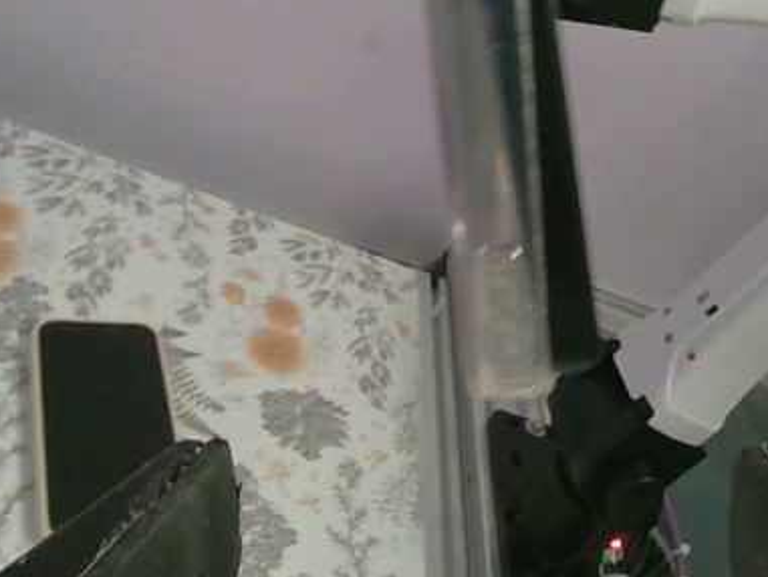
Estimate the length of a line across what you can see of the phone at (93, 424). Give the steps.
True span ≈ 7.2 cm
Edge pixels: (35, 427), (172, 421)
Apparent span = √((172 − 35)² + (427 − 421)²) = 137 px
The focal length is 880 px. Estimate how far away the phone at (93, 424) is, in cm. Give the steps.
Distance from the camera = focal length × true span / apparent span = 880 × 7.2 / 137 = 46.2 cm
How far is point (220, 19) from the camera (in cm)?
69.7
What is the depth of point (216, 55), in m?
0.713
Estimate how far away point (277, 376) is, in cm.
58.7
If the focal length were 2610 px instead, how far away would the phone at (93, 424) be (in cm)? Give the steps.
Distance from the camera = focal length × true span / apparent span = 2610 × 7.2 / 137 = 137.2 cm
